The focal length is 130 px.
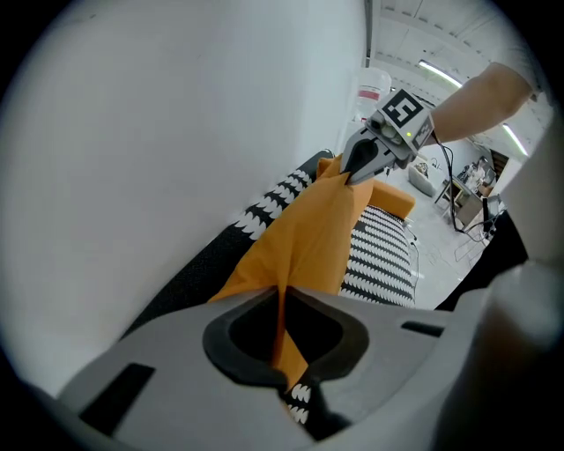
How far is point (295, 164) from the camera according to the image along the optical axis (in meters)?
0.417

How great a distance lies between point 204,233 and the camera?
0.647 feet

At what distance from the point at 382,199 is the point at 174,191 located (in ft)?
3.312

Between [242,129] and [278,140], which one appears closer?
[242,129]

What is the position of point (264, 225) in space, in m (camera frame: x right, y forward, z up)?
(-0.026, 0.255, 0.001)

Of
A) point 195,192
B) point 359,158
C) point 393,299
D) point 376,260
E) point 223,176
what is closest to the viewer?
point 195,192

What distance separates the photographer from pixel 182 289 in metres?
0.154

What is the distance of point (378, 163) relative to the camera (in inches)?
7.49

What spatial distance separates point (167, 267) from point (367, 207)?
967 millimetres

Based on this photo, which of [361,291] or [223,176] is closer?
[223,176]

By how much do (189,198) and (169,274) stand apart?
0.376 ft

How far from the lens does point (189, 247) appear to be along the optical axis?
0.588ft

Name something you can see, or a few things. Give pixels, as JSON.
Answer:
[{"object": "fabric", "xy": [308, 237]}]

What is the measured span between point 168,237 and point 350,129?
4.467 ft

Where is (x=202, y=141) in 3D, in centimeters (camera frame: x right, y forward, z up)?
(-9.3, 13.4, 10.4)

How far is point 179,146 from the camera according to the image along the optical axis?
11.3cm

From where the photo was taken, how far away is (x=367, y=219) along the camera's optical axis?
2.215 ft

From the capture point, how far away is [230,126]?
0.514 ft
